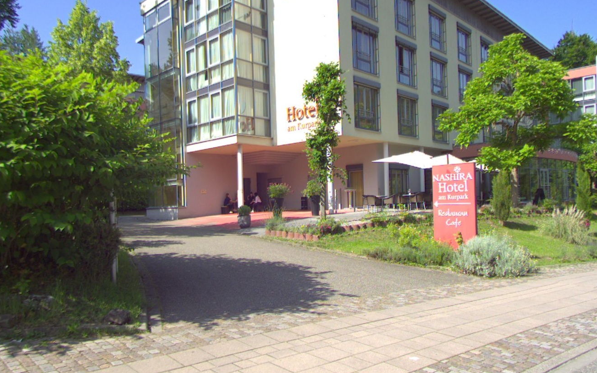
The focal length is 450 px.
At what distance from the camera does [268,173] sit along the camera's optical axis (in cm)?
3135

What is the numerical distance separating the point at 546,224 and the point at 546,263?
704 cm

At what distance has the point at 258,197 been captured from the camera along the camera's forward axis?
28.2 metres

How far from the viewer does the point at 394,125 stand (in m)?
25.9

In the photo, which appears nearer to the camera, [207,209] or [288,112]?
[288,112]

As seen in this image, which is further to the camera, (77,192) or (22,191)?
(77,192)

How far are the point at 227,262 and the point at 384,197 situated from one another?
12.8 m

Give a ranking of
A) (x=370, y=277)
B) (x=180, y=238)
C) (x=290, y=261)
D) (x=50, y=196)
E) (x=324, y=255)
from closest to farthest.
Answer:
(x=50, y=196) < (x=370, y=277) < (x=290, y=261) < (x=324, y=255) < (x=180, y=238)

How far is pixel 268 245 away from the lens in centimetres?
1313

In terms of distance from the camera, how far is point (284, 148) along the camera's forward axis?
2700cm

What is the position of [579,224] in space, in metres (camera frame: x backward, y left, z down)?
(-18.34, -10.49, 1.41)

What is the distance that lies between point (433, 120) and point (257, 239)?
59.3ft

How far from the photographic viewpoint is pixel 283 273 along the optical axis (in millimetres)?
9100

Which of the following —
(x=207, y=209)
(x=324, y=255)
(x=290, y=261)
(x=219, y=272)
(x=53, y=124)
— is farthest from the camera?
(x=207, y=209)

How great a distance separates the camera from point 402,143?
27.9 metres

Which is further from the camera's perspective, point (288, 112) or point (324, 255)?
point (288, 112)

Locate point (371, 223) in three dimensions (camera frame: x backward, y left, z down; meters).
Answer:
(-14.97, -2.31, 1.14)

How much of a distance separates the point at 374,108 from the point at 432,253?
14.9m

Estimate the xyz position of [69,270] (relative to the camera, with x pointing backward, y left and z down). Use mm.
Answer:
(-5769, 3091, 1092)

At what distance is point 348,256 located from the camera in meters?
12.0

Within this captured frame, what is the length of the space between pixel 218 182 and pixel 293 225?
39.2 ft

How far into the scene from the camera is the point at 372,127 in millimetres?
24469

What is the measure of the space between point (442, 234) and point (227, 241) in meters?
6.03
